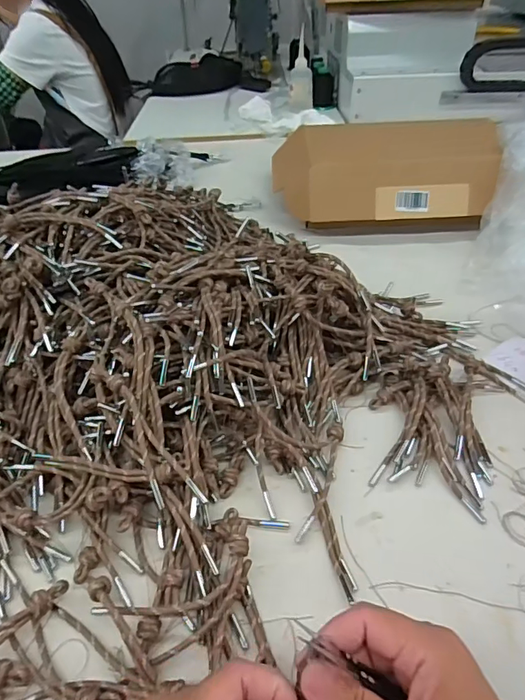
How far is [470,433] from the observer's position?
430 millimetres

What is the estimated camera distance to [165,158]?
90.3cm

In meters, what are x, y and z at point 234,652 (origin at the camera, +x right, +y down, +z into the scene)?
(-0.020, 0.212, 0.318)

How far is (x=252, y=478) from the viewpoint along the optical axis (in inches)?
16.63

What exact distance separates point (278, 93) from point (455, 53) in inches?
19.29

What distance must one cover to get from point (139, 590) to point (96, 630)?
3.8 centimetres

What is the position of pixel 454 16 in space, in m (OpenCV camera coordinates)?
(0.467, -0.813, 1.102)

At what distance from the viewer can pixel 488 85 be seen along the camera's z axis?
105.6 centimetres

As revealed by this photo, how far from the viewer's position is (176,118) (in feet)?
4.07

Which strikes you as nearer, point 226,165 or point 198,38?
point 226,165

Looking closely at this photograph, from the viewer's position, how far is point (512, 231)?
634 mm

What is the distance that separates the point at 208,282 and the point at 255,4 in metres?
1.41

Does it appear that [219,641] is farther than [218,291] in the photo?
No

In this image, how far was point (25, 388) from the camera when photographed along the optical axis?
46.5 cm

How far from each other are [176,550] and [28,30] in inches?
60.30

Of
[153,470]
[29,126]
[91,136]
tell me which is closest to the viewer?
[153,470]

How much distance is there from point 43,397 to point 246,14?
59.84 inches

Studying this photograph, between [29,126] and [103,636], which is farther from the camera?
[29,126]

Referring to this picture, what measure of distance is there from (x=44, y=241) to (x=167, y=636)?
1.407ft

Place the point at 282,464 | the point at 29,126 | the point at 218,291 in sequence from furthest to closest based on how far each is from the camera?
the point at 29,126 > the point at 218,291 > the point at 282,464

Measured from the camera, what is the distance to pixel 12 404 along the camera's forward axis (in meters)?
0.46

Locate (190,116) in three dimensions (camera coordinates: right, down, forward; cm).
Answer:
(-19.9, -64.7, 125.2)

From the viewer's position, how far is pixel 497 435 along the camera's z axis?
17.47 inches
